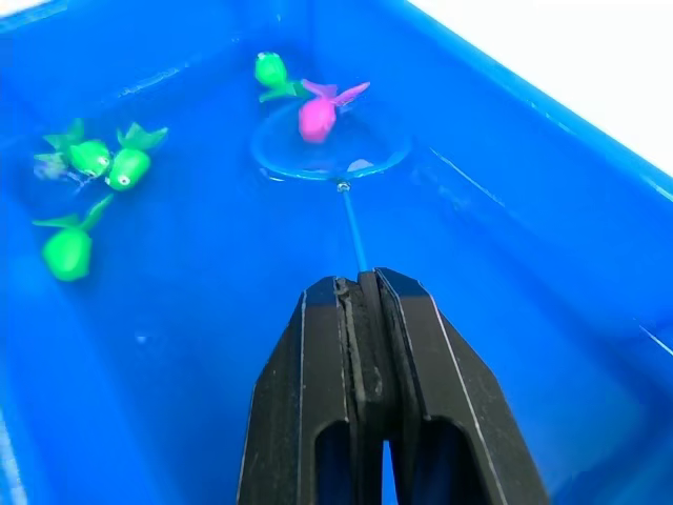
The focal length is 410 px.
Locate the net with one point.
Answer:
[331,147]

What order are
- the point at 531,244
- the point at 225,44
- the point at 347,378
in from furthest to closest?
the point at 225,44 > the point at 531,244 > the point at 347,378

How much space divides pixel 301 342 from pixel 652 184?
0.395 ft

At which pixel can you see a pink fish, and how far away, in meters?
[317, 118], 0.195 meters

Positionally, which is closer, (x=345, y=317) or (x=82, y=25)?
(x=345, y=317)

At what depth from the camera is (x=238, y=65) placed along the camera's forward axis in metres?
0.23

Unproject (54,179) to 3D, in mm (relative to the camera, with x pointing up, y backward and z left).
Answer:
(34, -197, 136)

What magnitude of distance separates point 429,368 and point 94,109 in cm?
23.0

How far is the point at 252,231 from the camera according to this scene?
0.18 metres

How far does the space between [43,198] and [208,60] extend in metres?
0.11

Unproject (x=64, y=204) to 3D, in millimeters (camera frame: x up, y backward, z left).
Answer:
(21, -191, 127)

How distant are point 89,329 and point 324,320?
0.13 metres

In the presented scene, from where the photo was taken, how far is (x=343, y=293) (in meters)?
0.08

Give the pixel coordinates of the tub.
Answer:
[547, 242]

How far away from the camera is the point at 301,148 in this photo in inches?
7.85

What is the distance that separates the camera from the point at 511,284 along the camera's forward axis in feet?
0.55

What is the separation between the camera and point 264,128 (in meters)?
0.21

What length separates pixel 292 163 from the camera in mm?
195

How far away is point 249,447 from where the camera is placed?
0.183 feet

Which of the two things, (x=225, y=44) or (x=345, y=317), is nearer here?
(x=345, y=317)
